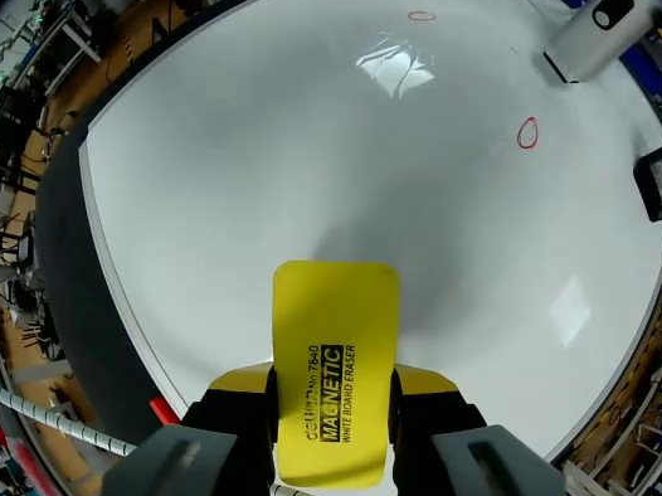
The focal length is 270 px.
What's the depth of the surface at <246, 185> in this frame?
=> About 16.7 cm.
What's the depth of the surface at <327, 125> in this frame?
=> About 16.9 cm.
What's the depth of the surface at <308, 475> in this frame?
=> About 8.2 cm.
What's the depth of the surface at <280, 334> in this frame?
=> About 9.4 cm.
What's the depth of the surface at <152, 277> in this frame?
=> About 16.5 cm.
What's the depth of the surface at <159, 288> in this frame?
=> About 16.4 cm.
